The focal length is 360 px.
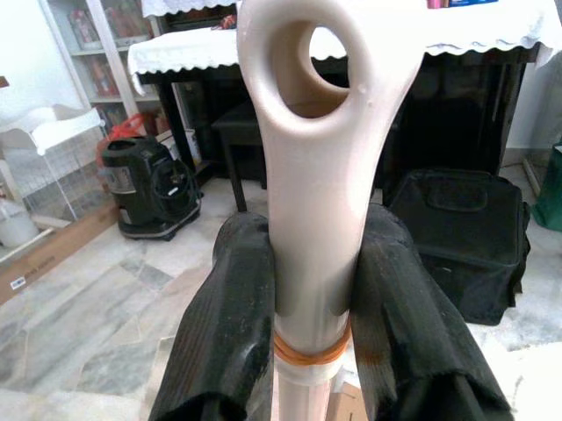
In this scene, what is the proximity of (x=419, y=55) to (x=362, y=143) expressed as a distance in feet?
0.063

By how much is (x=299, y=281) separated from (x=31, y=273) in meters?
1.526

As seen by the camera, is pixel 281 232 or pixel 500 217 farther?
pixel 500 217

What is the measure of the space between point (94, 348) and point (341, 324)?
1130 mm

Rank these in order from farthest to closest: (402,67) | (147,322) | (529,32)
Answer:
(147,322), (529,32), (402,67)

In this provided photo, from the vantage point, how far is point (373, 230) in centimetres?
8.5

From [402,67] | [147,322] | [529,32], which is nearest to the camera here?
[402,67]

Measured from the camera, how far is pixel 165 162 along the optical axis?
4.384ft

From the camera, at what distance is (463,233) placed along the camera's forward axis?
905 mm

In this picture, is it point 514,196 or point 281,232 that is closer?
point 281,232

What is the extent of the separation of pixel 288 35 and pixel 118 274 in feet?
4.494

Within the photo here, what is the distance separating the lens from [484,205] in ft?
3.270

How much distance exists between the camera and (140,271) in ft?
4.154

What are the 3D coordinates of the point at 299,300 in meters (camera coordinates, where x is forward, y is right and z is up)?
(0.084, 0.004, -0.022)

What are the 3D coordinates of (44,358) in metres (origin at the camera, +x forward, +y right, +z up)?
(1.007, -0.669, -0.423)

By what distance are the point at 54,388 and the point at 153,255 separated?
514 millimetres

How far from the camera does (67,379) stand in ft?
3.091

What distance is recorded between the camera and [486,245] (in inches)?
33.97

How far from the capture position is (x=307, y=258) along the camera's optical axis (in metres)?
0.076

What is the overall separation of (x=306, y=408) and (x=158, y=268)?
4.067ft

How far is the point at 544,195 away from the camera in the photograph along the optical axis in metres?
1.201

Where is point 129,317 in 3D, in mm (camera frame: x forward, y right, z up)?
(1092, -466, -333)
